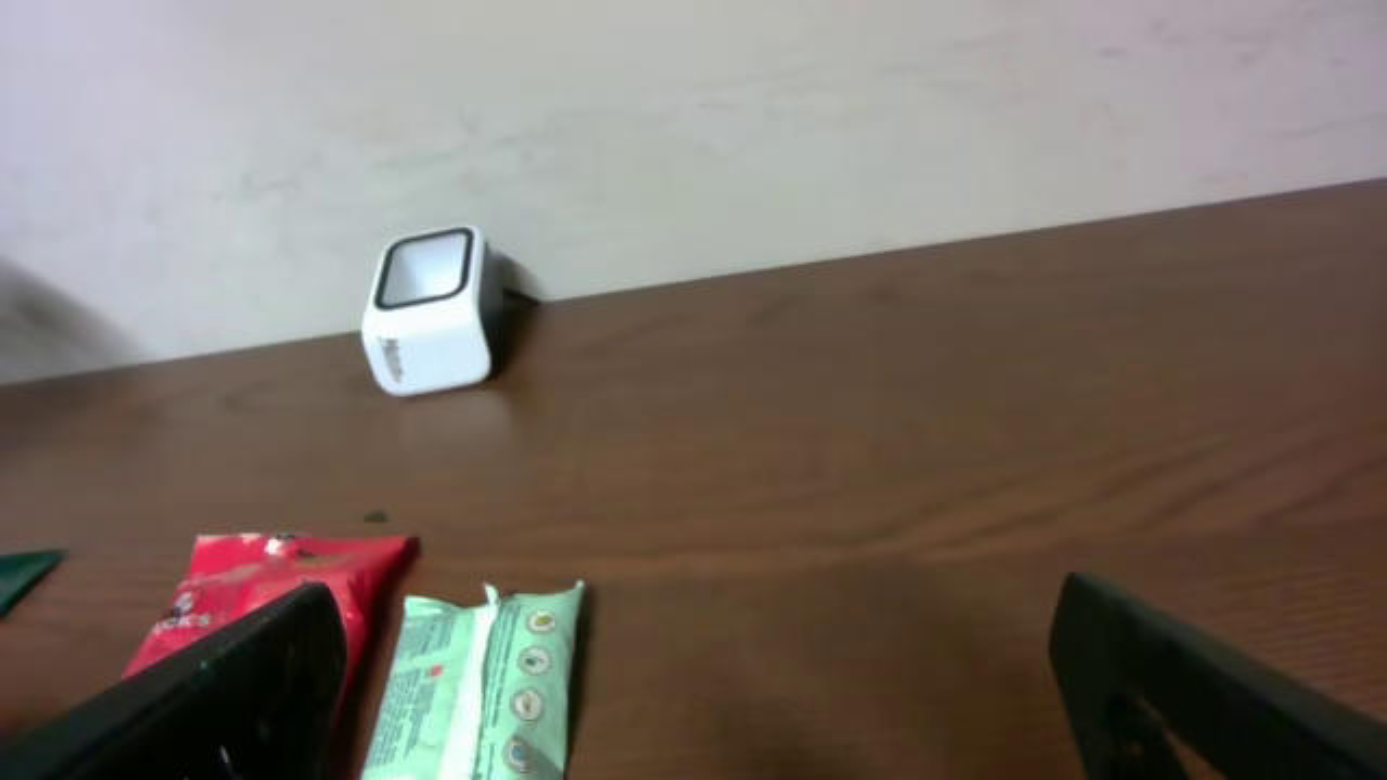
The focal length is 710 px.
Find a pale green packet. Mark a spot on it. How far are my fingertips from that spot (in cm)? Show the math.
Where the fingertips would meet: at (685, 645), depth ≈ 9.5 cm
Pale green packet: at (473, 703), depth ≈ 25.4 cm
Forward = object depth - fingertip depth = 25.4 - 9.5 = 15.9 cm
Right of the fingertips ≈ -7.7 cm
Down from the fingertips ≈ 8.0 cm
Distance = √(forward² + right² + down²) = √(15.9² + (-7.7)² + 8.0²) = 19.4 cm
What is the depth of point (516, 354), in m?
0.555
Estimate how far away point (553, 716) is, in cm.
25.7
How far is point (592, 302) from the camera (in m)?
0.617
